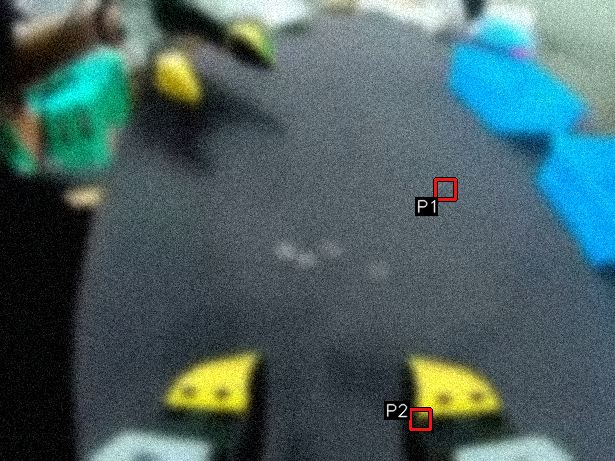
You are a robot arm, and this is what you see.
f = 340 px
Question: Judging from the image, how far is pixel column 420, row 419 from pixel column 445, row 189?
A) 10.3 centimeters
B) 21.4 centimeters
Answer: B) 21.4 centimeters

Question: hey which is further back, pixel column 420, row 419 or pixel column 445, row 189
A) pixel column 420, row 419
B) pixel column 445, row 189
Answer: B) pixel column 445, row 189

